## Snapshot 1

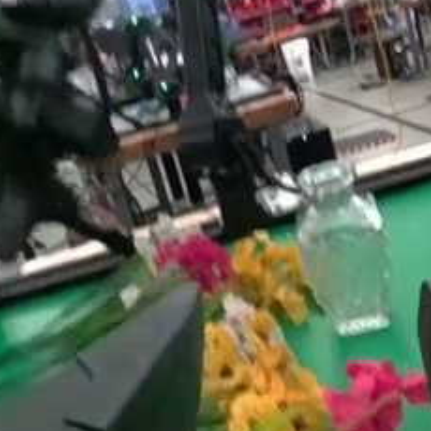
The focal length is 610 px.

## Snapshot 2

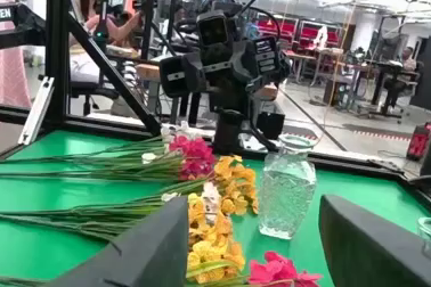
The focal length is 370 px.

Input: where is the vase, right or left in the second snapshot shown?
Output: right
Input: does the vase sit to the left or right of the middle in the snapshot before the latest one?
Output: right
